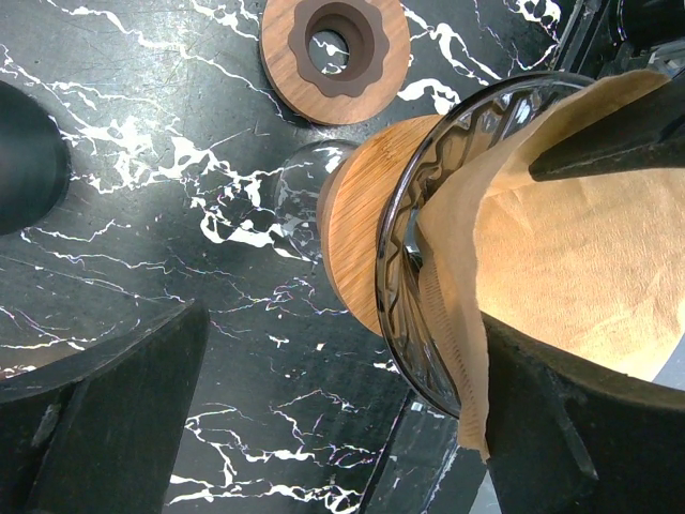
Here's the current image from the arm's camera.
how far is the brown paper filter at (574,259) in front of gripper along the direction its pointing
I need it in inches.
0.7 inches
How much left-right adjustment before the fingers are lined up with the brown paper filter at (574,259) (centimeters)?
right 9.0 centimeters
